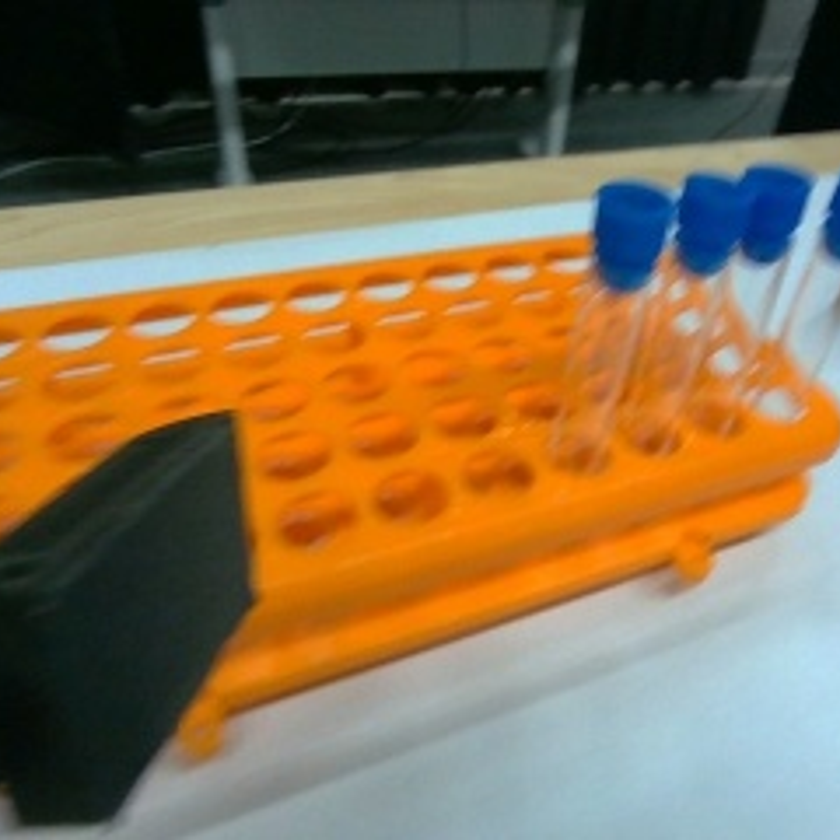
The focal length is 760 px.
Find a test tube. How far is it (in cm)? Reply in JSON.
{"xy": [635, 204], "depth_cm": 15.3}
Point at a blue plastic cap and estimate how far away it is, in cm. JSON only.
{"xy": [778, 183], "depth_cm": 17.3}
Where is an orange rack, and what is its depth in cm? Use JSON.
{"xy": [379, 362], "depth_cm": 21.7}
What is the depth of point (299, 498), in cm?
17.6
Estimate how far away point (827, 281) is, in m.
0.19
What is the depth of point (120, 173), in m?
1.69
